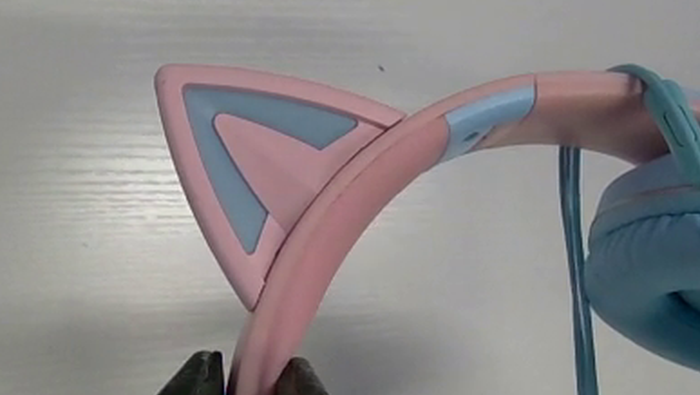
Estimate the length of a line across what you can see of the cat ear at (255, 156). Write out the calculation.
Real span ≈ 3.8 cm
Edges: (156, 79), (311, 200)
Span in pixels = √((311 - 156)² + (200 - 79)²) = 197 px
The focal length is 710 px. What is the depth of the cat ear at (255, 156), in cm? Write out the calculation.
Distance from the camera = focal length × real span / span in pixels = 710 × 3.8 / 197 = 13.7 cm
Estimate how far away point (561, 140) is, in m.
0.16
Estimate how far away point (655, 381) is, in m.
0.34
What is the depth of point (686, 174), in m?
0.14
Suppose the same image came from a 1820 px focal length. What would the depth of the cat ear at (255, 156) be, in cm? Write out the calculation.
Distance from the camera = focal length × real span / span in pixels = 1820 × 3.8 / 197 = 35.1 cm
